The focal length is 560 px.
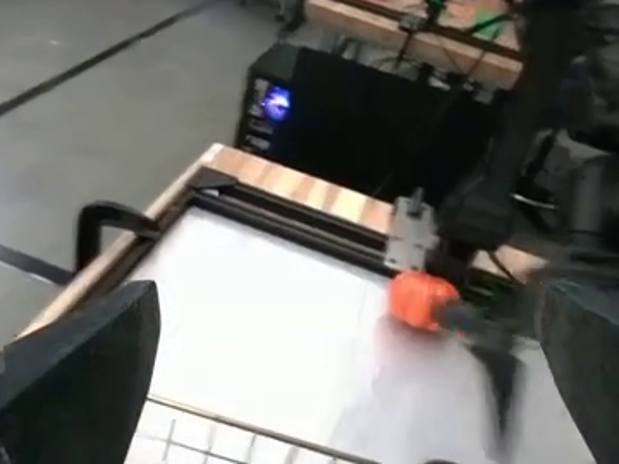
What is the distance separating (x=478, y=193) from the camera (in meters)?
0.67

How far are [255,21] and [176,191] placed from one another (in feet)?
13.05

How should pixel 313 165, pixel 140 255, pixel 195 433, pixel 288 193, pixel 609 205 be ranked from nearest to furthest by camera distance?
pixel 609 205 → pixel 195 433 → pixel 140 255 → pixel 288 193 → pixel 313 165

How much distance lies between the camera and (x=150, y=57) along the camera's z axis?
3.31 metres

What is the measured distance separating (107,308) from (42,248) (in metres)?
1.93

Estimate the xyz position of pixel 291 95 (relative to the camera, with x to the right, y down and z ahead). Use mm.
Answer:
(-70, -509, 2056)

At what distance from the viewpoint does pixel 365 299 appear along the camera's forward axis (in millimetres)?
714

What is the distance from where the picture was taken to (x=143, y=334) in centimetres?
9.7

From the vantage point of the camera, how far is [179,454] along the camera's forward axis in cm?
48.6

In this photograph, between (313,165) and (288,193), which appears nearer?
(288,193)

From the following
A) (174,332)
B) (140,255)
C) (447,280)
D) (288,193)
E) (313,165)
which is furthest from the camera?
(313,165)

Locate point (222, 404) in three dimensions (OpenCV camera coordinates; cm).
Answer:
(-8.4, 16.5, 53.8)

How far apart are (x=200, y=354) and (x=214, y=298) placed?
8.5 centimetres

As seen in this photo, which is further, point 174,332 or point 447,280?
point 447,280

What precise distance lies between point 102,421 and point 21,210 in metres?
2.11

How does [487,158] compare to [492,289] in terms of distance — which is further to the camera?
[492,289]

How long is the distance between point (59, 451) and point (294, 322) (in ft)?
1.91

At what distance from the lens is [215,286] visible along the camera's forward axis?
662 millimetres

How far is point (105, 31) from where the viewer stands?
3437 mm

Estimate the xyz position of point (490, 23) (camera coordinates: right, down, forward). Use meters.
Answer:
(0.715, -0.828, 2.183)

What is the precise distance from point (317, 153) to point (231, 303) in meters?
1.51

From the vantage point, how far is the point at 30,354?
7.4 cm

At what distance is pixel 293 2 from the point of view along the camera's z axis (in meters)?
4.54
